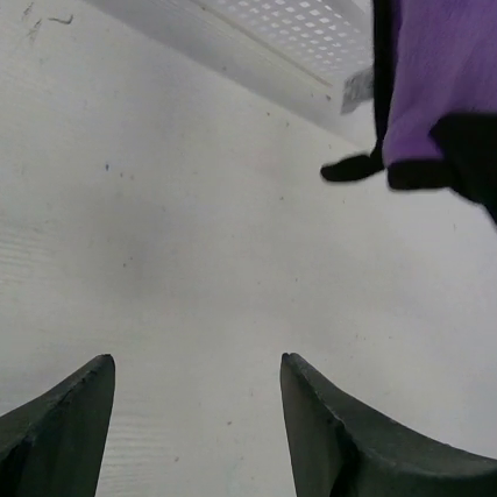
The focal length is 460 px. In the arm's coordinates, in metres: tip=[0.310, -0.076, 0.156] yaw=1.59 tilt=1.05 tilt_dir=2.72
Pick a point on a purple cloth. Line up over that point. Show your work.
Purple cloth: at (455, 45)
Spot straight below the gripper: (55, 335)
Error right in the image: about 0.105 m
Error up in the image: about 0.128 m
Image right, in the arm's axes = (cos(yaw), sin(yaw)) = (cos(1.59), sin(1.59)) = (-0.019, 1.000)
Image up, in the arm's axes = (-sin(yaw), cos(yaw)) = (-1.000, -0.019)
Move = error right * image right + error up * image up = 0.105 * (-0.019, 1.000) + 0.128 * (-1.000, -0.019) = (-0.130, 0.103) m
Goal = tip + move = (0.310, -0.076) + (-0.130, 0.103) = (0.180, 0.027) m
Distance to move = sqrt((-0.130)^2 + 0.103^2) = 0.166 m
Lined up to begin with (within 0.02 m)? 0.166 >= 0.02, so no
